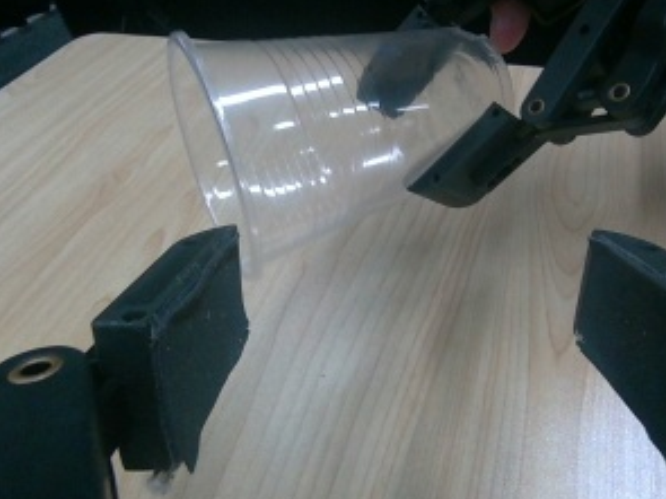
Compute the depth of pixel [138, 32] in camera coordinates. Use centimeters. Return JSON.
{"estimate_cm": 133.1}
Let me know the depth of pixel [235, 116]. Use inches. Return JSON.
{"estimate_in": 4.7}
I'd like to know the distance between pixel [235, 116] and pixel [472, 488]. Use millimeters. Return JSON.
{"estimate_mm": 153}
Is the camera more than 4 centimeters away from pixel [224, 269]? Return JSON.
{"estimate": true}
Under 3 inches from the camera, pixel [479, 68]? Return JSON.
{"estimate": false}
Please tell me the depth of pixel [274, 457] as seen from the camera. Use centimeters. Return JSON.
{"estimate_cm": 19.6}
